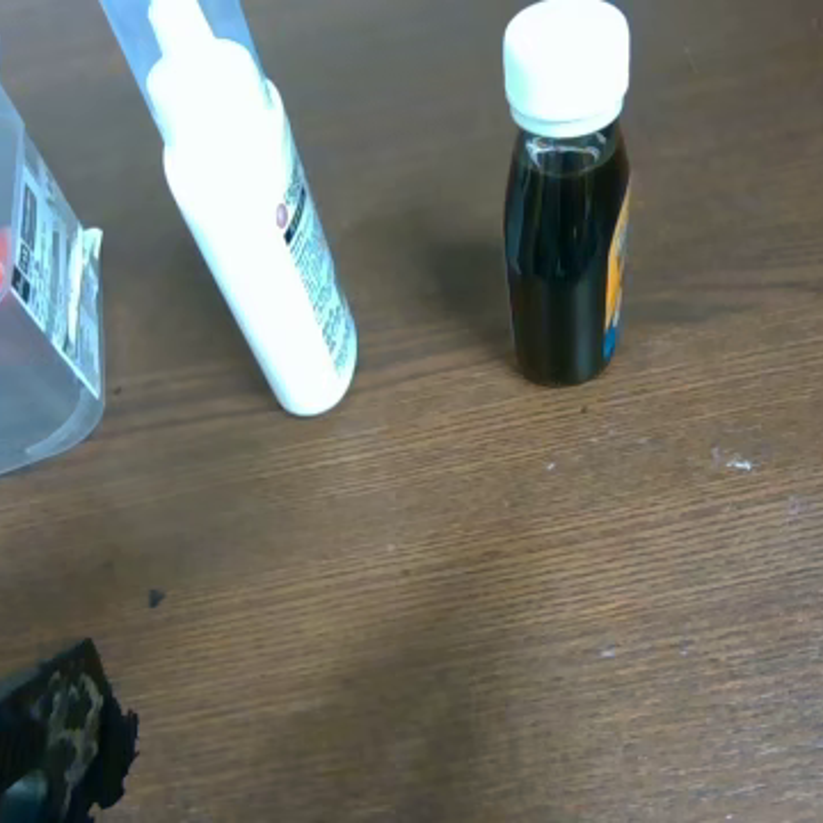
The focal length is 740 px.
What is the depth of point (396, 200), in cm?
32.0
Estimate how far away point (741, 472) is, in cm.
22.4
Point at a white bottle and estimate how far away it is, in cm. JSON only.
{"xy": [232, 163], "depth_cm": 18.3}
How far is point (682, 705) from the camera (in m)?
0.187
